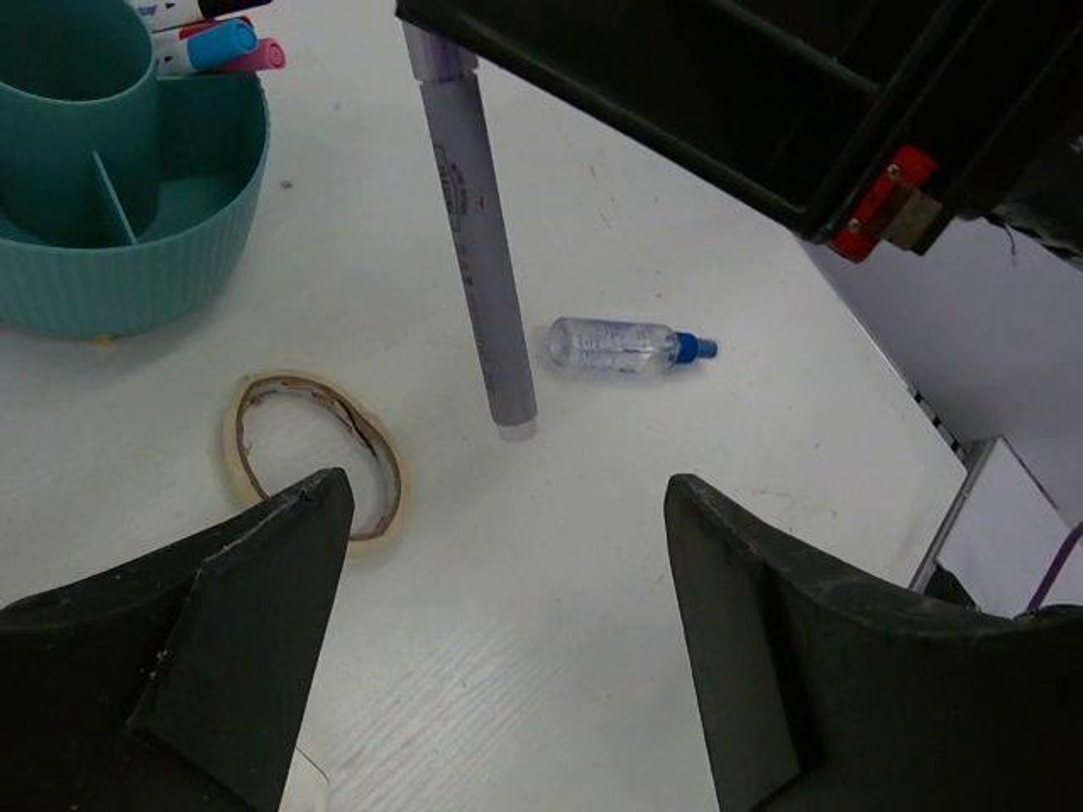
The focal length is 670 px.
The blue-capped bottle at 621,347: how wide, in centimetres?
3.6 cm
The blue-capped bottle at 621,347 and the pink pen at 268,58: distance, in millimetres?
255 mm
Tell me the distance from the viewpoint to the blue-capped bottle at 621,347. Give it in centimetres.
43.2 cm
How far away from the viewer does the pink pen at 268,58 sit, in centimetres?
27.2 cm
